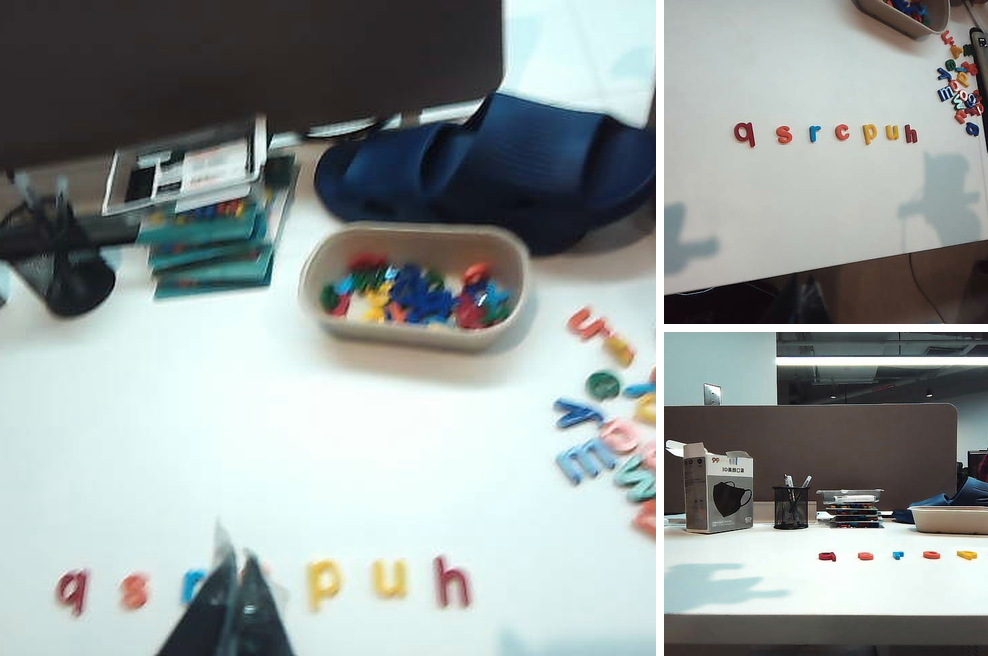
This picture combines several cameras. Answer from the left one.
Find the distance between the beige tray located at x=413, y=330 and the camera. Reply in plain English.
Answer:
I'd estimate 49.7cm.
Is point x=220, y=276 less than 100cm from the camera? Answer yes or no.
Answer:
yes
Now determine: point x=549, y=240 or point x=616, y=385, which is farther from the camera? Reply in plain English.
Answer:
That would be point x=549, y=240.
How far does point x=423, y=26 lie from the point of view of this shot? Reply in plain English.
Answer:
Close to 61.0cm.
